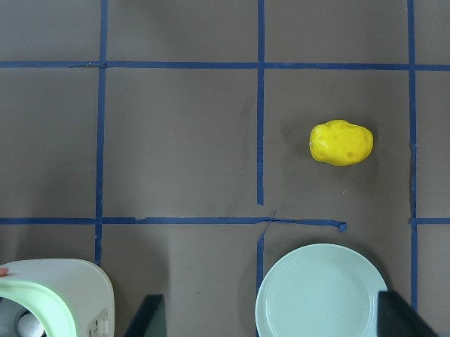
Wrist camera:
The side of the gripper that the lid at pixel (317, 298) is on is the right.
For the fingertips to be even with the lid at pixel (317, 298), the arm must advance 35 centimetres.
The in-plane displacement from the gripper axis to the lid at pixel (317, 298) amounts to 10 centimetres right and 16 centimetres down.
